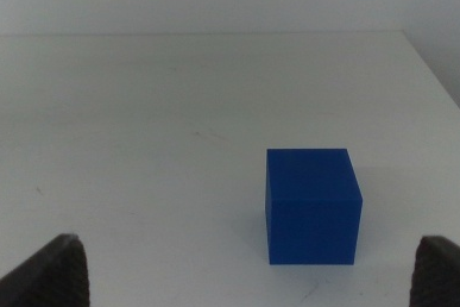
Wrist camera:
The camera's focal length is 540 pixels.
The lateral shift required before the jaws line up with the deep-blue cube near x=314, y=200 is 4 centimeters right.
